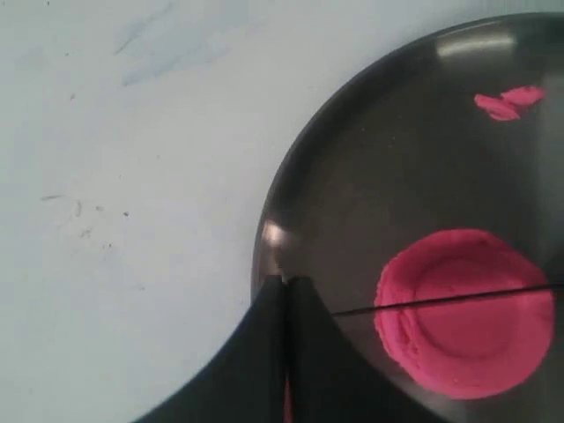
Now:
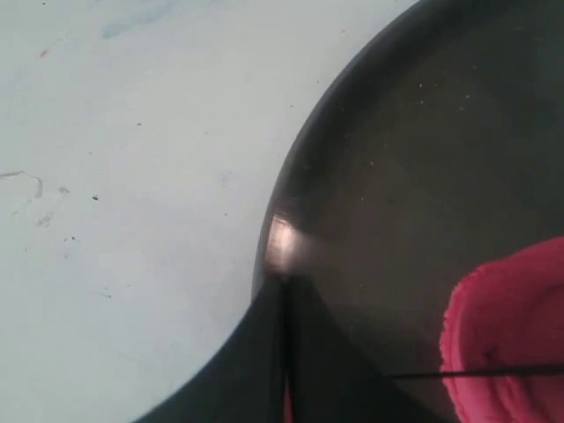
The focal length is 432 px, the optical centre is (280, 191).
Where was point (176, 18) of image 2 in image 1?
[183, 72]
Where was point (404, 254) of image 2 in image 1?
[354, 250]
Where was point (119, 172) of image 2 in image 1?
[144, 194]
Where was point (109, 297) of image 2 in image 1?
[142, 289]
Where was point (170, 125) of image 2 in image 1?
[182, 158]
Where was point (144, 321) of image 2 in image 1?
[169, 305]
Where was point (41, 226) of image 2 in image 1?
[83, 237]
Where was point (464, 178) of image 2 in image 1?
[394, 198]
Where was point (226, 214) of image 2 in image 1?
[228, 225]
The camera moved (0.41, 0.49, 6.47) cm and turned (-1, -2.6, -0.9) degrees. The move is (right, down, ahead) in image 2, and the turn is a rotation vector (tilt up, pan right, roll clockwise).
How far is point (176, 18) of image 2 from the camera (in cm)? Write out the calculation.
Same point in image 1: (183, 72)
Lens distortion: small
With the camera's turn undone = (183, 72) rotated by (1, 2.6, 0.9) degrees = (205, 64)
Shift in y = 64 - 18 = 46 px
Pixels from centre = 64 - 191 = -127 px
Depth = (focal length * move down - pixels from centre * move ahead) / shift = (432 * 0.49 - (-127) * 6.47) / 46 = (211.68 - (-821.69)) / 46 = 1033.37 / 46 = 22.5 cm
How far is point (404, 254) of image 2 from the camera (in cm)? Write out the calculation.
Same point in image 1: (354, 250)
Lens distortion: small
With the camera's turn undone = (354, 250) rotated by (1, 2.6, 0.9) degrees = (373, 244)
Shift in x = 373 - 404 = -31 px
Pixels from centre = 373 - 280 = 93 px
Depth = (focal length * move right - pixels from centre * move ahead) / shift = (432 * 0.41 - 93 * 6.47) / (-31) = (177.12 - 601.71) / (-31) = -424.59 / (-31) = 13.7 cm
